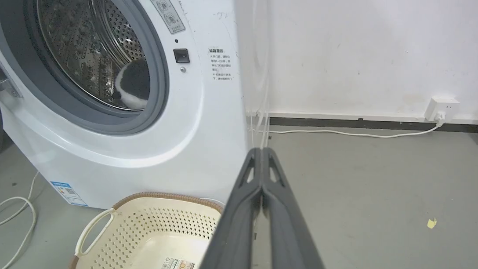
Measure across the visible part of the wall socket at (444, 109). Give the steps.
Actual span: about 11.1 cm
Opposite edges: (427, 108), (457, 110)
Apparent span = sqrt((457 - 427)^2 + (110 - 108)^2) = 30 px
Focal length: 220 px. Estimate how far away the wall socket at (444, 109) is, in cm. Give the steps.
Distance from the camera = focal length * actual span / apparent span = 220 * 11.1 / 30 = 81.4 cm
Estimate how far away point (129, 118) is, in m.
0.469
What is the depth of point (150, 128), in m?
0.445
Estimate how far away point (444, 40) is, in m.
0.705
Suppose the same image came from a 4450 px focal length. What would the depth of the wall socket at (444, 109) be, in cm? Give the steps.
Distance from the camera = focal length * actual span / apparent span = 4450 * 11.1 / 30 = 1646.5 cm
